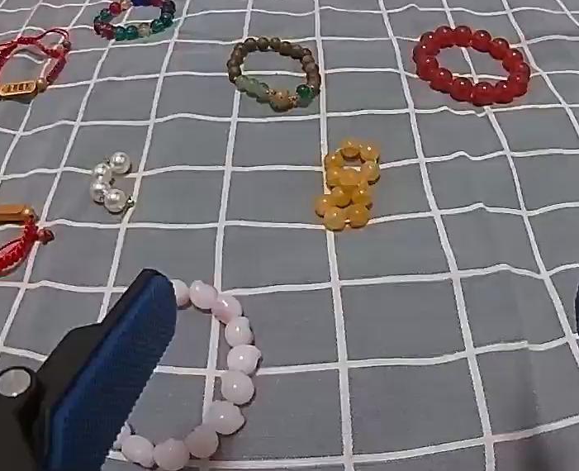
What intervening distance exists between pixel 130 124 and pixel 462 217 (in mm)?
188

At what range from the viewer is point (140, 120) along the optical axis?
0.282 meters

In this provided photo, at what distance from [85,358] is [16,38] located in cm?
36.1

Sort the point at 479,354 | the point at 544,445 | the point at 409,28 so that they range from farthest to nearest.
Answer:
the point at 409,28 → the point at 479,354 → the point at 544,445

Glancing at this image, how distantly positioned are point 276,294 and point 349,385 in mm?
50

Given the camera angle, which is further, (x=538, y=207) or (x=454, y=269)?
(x=538, y=207)

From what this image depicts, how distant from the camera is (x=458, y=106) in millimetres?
274

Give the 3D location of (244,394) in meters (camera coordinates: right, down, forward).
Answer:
(-0.017, 0.057, 0.175)

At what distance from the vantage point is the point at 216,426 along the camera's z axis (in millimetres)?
169

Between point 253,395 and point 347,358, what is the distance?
38mm

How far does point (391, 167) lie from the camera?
0.250 m

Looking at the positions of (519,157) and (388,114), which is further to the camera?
(388,114)

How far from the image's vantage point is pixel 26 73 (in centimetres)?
32.0

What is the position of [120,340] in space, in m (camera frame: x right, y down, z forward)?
(-0.033, 0.021, 0.093)

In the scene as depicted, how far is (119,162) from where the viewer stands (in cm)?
26.1

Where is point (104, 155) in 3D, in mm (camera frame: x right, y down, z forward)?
(-104, -40, 268)

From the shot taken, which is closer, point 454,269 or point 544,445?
point 544,445

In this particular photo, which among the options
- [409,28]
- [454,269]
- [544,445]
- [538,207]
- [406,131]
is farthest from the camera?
[409,28]

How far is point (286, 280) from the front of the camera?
21.3 cm

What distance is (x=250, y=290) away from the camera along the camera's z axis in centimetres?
21.1

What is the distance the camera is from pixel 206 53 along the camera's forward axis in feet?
1.019

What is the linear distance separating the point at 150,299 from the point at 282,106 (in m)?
0.192

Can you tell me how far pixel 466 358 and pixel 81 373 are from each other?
0.144 meters
